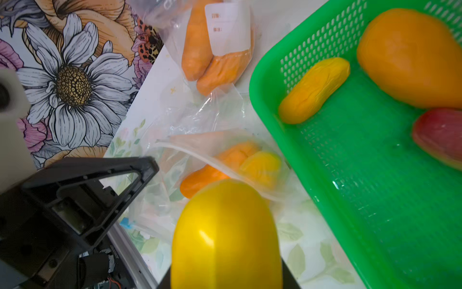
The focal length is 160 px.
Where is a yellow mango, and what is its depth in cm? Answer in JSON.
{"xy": [326, 76], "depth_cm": 24.8}
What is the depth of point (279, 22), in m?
0.36
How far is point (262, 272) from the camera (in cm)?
6.5
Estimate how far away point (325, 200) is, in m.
0.17
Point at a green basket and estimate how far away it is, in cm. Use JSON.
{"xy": [385, 194], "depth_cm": 22.3}
